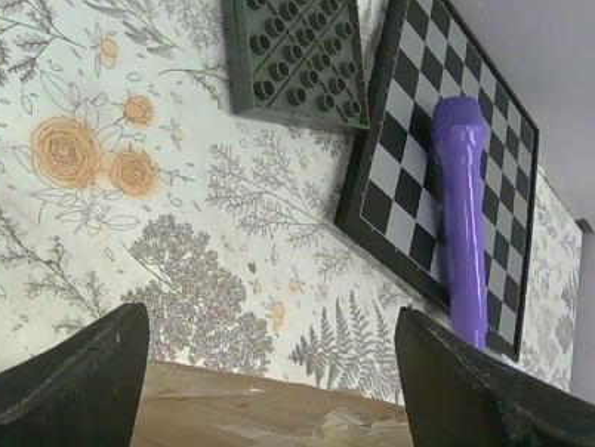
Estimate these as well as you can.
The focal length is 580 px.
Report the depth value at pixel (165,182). approx. 35.4 cm
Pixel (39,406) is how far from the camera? approx. 8.2 cm
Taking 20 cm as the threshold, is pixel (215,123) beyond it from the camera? yep
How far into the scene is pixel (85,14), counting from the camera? approx. 33.0 cm
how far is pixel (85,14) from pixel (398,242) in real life approx. 29.5 cm
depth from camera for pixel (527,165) approx. 72.4 cm
